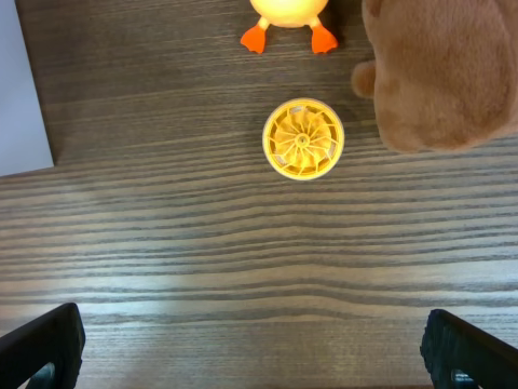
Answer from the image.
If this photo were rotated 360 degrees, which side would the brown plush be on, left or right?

right

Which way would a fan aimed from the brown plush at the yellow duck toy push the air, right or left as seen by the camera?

left

